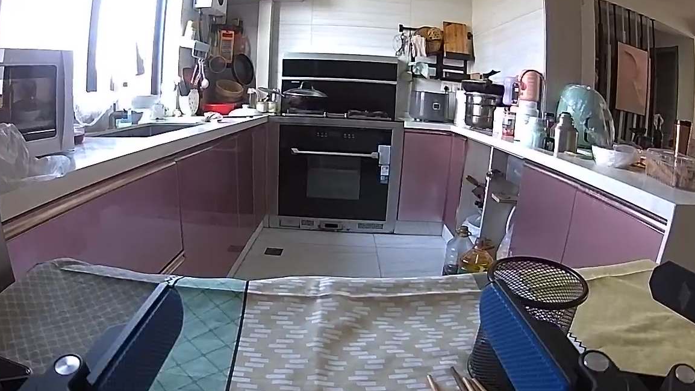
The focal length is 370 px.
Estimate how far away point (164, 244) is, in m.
1.004
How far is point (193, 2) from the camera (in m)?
2.168
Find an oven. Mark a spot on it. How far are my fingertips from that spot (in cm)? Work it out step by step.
Where the fingertips would meet: at (329, 276), depth ~ 13.1 cm
Oven: at (339, 168), depth ~ 245.7 cm
Forward = object depth - fingertip depth = 245.7 - 13.1 = 232.6 cm
Right of the fingertips ~ 6.3 cm
Down from the fingertips ~ -10.7 cm
Distance = sqrt(forward**2 + right**2 + down**2) = sqrt(232.6**2 + 6.3**2 + (-10.7)**2) = 232.9 cm
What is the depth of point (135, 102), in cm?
165.1
